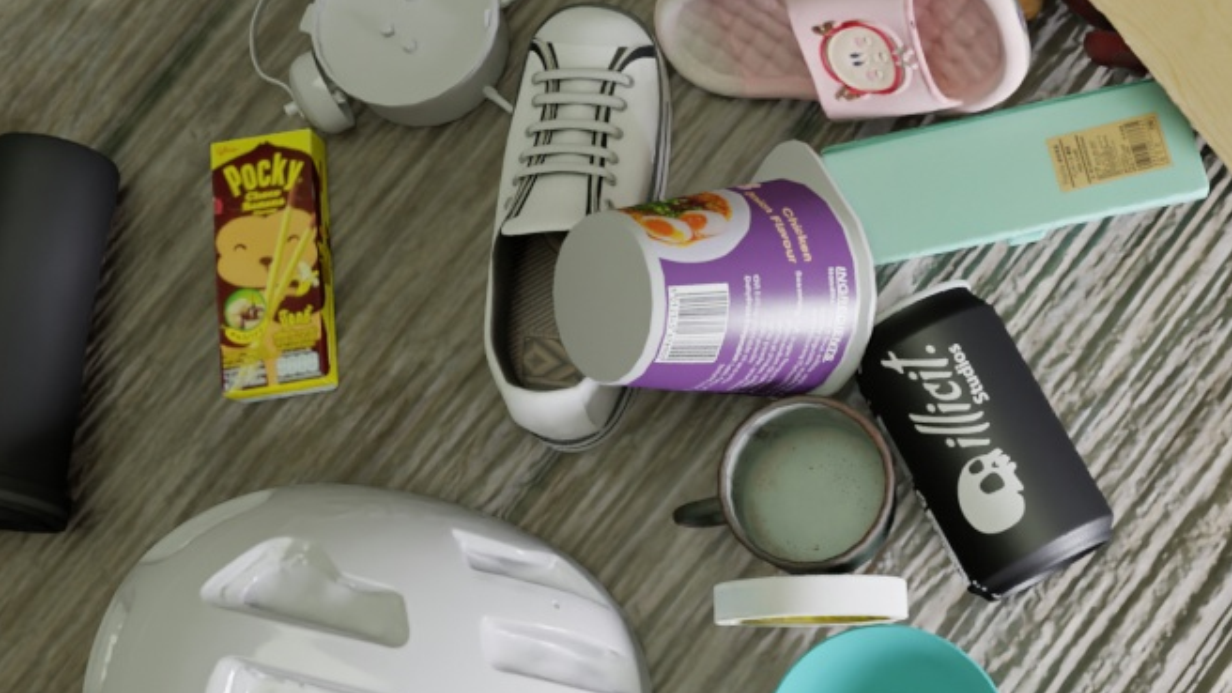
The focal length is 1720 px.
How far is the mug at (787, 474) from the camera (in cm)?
86.3
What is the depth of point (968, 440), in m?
0.82
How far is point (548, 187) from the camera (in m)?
0.87
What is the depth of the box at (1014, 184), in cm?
87.2
